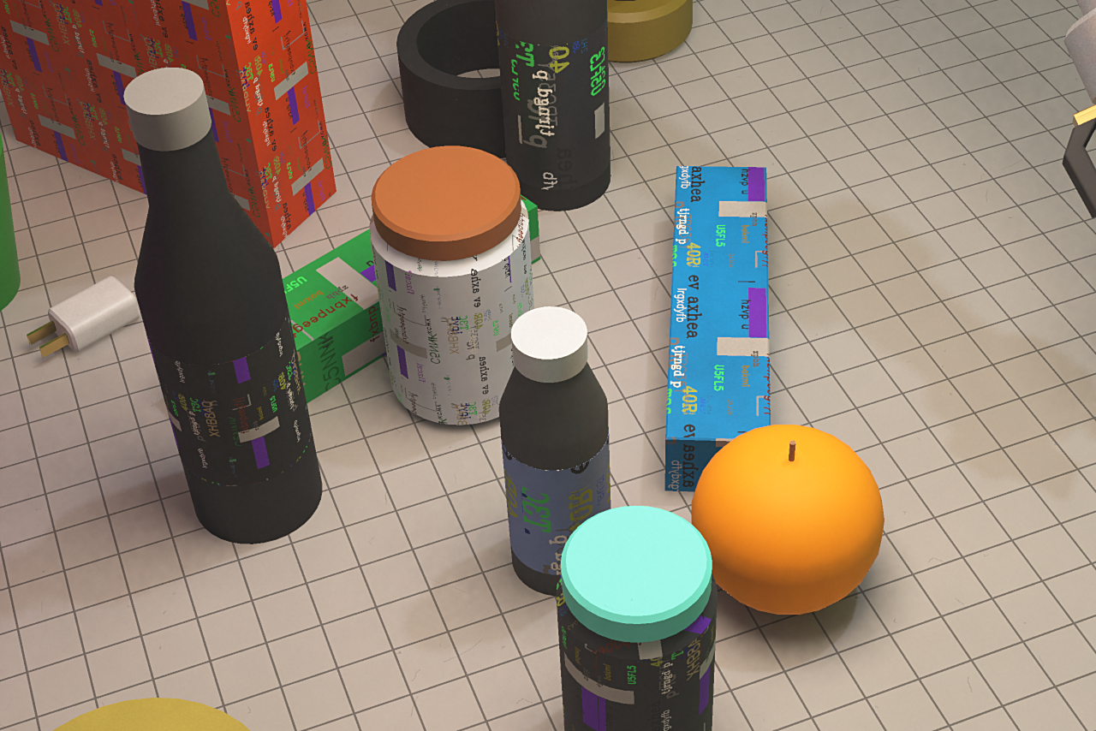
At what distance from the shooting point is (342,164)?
1.015 meters

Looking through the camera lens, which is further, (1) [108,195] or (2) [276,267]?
(1) [108,195]

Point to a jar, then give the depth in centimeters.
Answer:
(450, 279), 79.4 centimeters

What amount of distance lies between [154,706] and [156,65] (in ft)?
1.192

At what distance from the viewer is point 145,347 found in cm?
91.6

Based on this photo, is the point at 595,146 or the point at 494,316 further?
the point at 595,146

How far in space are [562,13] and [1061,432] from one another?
1.033ft

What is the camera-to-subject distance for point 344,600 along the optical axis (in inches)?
31.28

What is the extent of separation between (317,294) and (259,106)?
105mm

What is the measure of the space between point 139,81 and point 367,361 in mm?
246

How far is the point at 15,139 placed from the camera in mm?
1042

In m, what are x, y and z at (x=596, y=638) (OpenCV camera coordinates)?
(0.018, 0.100, 0.656)

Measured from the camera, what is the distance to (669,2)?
3.461ft

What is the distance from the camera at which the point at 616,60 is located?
106.8 centimetres

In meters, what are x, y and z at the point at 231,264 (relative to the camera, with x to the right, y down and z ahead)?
(-0.126, -0.040, 0.718)

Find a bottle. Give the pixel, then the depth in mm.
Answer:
(218, 325), 725 mm

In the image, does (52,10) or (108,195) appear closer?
(52,10)

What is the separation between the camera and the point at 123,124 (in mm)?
970

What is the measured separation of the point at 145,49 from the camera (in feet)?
3.005
